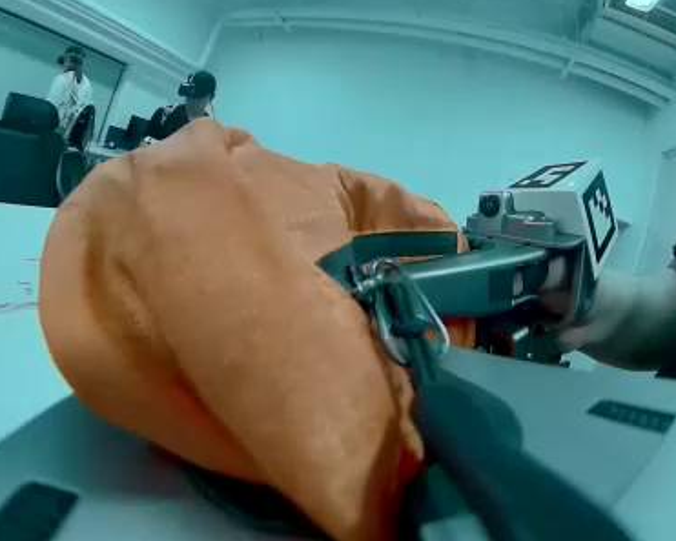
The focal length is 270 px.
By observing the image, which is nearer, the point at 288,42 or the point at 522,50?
the point at 522,50

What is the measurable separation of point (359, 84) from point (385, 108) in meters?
0.355

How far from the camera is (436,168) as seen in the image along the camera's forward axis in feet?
6.649

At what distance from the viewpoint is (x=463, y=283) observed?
0.132 m

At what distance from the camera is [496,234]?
192 mm

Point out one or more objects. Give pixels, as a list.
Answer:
- metal clip [396,306]

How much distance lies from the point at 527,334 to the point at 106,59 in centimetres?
400.3

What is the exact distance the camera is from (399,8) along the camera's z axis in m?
1.735

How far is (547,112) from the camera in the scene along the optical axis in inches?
65.78

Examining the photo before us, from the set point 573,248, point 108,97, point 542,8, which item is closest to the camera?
point 573,248

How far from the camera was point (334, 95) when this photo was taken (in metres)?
2.176

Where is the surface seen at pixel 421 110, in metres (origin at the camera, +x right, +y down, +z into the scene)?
(0.721, -1.317, 1.984)

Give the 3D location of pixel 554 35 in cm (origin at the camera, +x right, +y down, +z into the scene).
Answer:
(179.6, -174.9, 132.1)

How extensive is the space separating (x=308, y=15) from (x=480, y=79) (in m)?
1.821

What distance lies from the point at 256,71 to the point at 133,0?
1537 mm

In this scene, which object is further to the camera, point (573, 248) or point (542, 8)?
point (542, 8)

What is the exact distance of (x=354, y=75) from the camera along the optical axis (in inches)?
82.53

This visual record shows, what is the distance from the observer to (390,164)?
6.976ft
